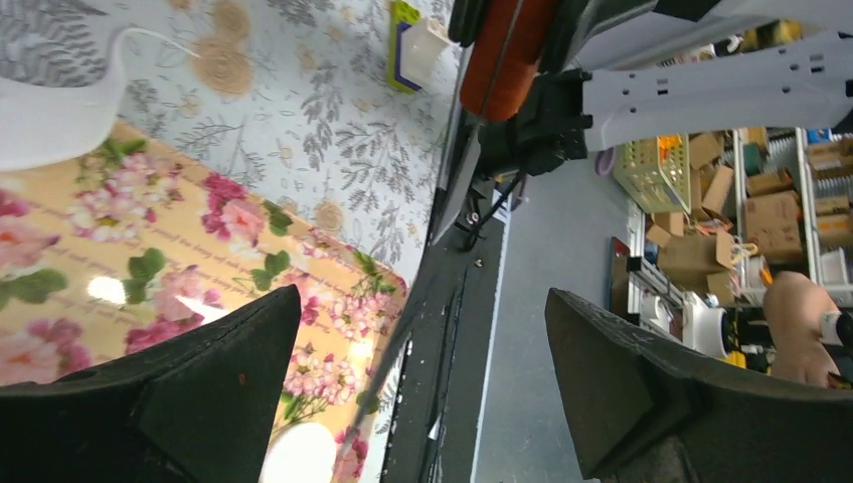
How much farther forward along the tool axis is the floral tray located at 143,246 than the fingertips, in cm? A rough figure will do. 9 cm.
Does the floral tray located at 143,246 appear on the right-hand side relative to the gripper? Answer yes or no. No.
